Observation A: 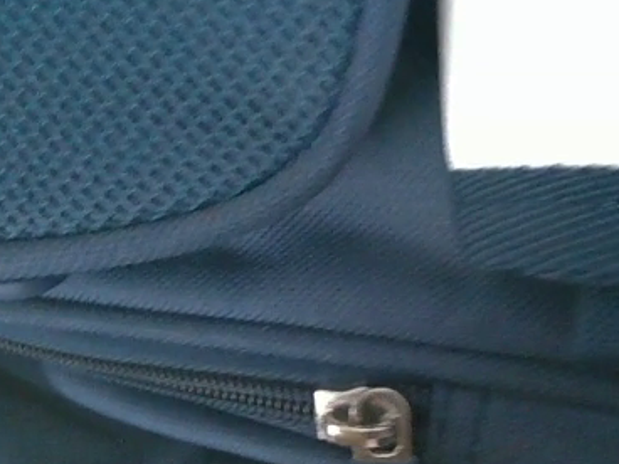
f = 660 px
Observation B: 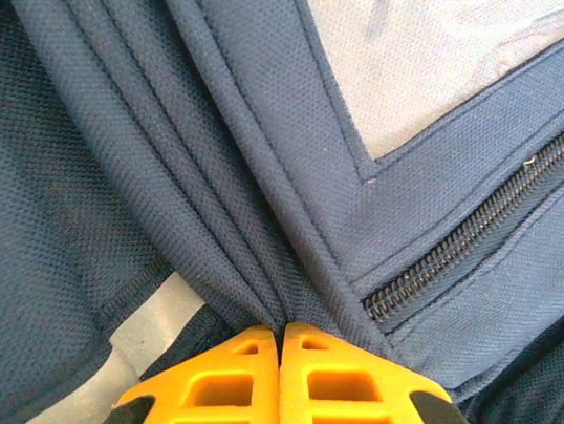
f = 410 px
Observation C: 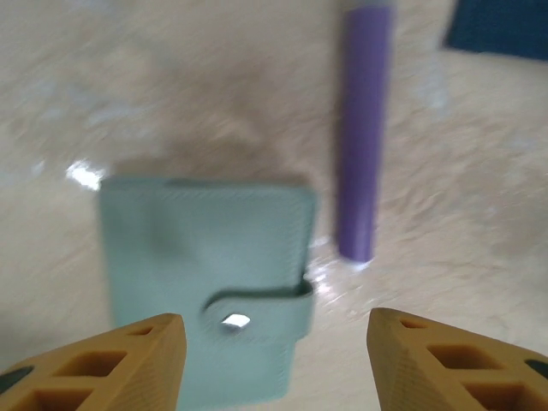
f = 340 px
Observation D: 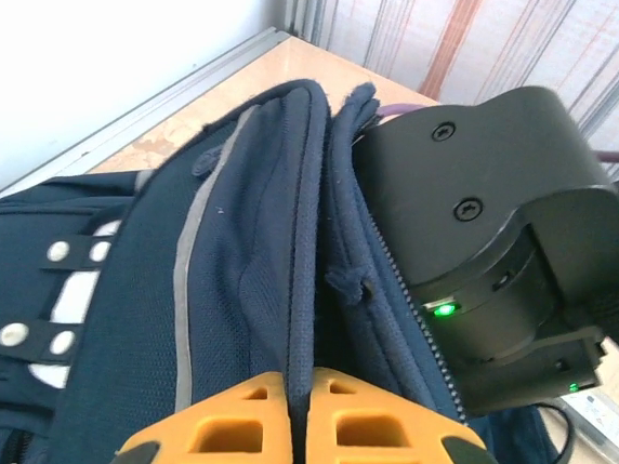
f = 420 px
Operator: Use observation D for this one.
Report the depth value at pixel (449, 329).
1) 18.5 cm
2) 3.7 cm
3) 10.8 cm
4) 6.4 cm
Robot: 3) 10.8 cm
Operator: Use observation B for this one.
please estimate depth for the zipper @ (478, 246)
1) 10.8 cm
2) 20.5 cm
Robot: 1) 10.8 cm
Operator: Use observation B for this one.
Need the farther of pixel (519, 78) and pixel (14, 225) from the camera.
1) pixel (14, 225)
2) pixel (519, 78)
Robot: 2) pixel (519, 78)
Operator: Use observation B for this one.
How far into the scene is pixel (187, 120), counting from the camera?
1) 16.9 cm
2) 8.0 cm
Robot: 2) 8.0 cm
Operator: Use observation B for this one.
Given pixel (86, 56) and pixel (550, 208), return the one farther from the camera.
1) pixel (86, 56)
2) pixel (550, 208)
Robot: 2) pixel (550, 208)
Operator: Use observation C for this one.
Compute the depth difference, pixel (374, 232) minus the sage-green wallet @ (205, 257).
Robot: 3.0 cm
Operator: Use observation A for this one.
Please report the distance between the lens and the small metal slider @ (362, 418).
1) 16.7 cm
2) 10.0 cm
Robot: 2) 10.0 cm
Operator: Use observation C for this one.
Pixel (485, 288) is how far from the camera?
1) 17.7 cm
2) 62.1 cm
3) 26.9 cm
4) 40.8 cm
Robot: 1) 17.7 cm
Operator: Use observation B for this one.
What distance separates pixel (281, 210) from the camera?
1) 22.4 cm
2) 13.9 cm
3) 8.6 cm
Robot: 3) 8.6 cm
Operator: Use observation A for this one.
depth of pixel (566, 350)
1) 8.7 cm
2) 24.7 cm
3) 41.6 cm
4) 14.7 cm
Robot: 1) 8.7 cm
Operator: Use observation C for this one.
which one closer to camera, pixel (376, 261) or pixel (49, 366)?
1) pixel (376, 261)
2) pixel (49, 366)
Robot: 2) pixel (49, 366)
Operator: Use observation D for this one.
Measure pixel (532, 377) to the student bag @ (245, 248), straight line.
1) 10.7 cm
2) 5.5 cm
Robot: 1) 10.7 cm
